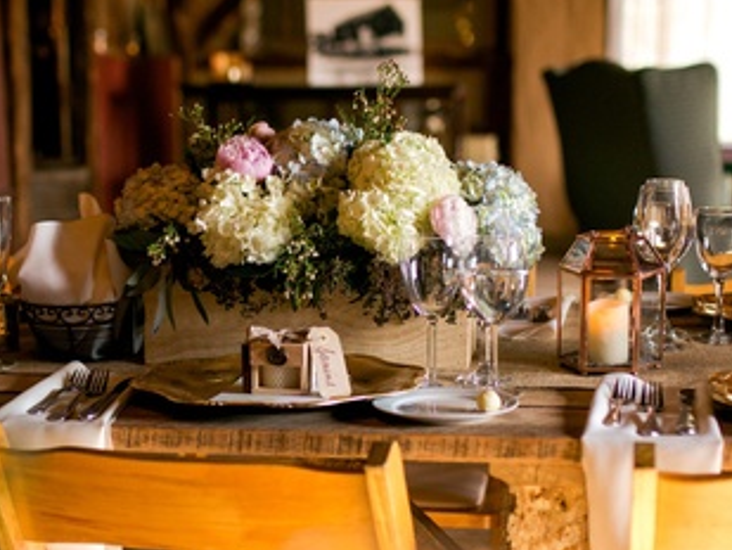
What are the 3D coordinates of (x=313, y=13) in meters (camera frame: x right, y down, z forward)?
(-0.33, -1.62, 10.00)

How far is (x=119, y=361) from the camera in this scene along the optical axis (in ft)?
8.24

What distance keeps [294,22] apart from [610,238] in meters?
7.73

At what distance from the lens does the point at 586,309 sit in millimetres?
2415

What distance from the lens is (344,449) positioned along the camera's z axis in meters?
2.04

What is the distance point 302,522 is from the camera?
65.1 inches

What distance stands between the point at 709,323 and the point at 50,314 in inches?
45.1

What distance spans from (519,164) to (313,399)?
775 centimetres

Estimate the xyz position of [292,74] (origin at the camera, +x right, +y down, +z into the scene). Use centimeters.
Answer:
(-46, -125, 1009)

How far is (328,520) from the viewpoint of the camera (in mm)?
1659

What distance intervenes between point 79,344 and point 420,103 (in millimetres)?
6752

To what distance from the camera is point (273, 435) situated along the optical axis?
2.07 m

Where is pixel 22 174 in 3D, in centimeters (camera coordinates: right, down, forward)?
(-152, -45, 701)

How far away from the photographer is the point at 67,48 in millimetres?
8041

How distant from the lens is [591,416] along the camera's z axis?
2.10 m

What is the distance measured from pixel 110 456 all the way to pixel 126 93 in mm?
7342

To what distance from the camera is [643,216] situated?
2.49 meters

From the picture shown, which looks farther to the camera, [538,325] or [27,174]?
[27,174]

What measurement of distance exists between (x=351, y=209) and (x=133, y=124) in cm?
680

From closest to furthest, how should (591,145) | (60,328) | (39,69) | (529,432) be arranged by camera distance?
(529,432) → (60,328) → (591,145) → (39,69)

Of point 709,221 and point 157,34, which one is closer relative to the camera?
point 709,221

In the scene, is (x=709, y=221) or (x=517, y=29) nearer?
(x=709, y=221)

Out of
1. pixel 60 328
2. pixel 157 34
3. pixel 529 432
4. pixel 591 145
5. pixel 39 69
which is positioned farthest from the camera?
pixel 157 34
